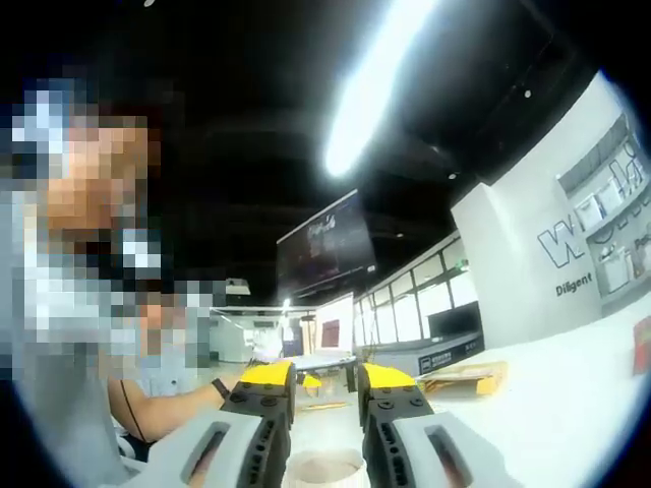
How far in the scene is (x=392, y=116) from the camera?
5.546ft

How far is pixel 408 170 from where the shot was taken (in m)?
2.333

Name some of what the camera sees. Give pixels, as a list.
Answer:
- white cup (323, 469)

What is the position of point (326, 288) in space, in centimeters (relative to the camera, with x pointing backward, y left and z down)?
(-88.4, 0.8, 9.7)

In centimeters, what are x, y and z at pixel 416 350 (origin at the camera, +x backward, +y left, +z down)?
(-201.8, -93.9, 90.8)

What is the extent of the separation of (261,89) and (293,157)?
0.862 meters

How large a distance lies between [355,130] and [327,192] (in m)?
1.111

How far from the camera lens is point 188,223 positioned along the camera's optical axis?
8.933 feet

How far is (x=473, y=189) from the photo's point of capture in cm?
232.8

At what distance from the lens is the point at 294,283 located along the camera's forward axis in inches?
39.83

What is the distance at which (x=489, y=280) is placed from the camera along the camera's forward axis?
2.128 meters

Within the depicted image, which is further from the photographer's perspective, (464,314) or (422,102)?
(464,314)

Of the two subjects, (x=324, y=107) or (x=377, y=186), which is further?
(x=377, y=186)

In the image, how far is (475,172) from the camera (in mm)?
2256

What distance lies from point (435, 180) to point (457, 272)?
1.842 m

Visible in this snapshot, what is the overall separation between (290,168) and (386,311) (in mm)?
4381

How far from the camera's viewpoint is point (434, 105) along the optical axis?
150.8 centimetres

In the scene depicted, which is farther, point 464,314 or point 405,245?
point 405,245
